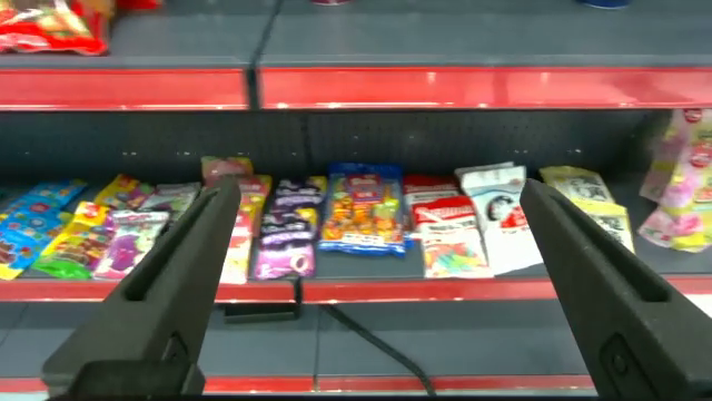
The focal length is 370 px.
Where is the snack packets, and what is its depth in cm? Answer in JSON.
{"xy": [356, 212], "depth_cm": 72.8}
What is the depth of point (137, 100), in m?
0.38
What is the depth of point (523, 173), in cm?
77.5
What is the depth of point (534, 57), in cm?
36.9
